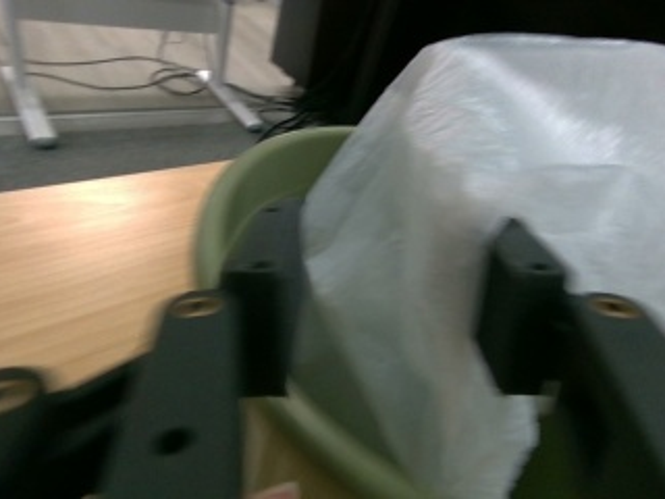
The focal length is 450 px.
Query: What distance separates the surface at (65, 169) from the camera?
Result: approximately 1.42 meters
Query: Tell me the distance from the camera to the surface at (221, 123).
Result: approximately 1.90 meters
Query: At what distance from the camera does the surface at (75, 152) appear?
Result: approximately 1.49 meters
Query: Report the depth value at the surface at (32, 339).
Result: approximately 0.32 meters
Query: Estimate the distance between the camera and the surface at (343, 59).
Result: approximately 1.74 meters
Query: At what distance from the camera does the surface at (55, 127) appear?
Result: approximately 1.56 meters
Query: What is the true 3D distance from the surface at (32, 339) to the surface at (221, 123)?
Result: approximately 1.70 meters
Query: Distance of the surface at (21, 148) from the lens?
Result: approximately 1.44 meters
